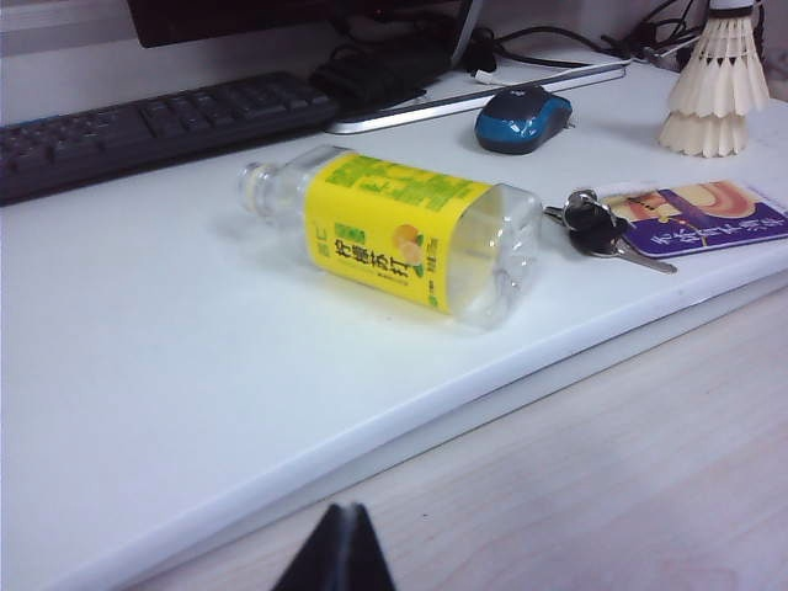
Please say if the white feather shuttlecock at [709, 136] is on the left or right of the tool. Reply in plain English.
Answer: My answer: right.
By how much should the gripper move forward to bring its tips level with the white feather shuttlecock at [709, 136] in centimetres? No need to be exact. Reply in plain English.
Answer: Roughly 35 cm ahead of the tips.
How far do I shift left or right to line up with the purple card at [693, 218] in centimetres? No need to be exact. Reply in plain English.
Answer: Looks like 18 cm right.
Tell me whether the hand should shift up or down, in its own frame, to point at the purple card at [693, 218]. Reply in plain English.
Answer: It's down.
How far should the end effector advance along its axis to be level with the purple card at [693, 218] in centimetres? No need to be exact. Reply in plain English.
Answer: Around 25 cm to go.
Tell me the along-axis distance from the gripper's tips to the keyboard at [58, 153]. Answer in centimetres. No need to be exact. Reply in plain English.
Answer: About 33 cm, forward only.
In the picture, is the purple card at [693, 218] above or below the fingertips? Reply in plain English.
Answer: In the picture, the purple card at [693, 218] is above the fingertips.
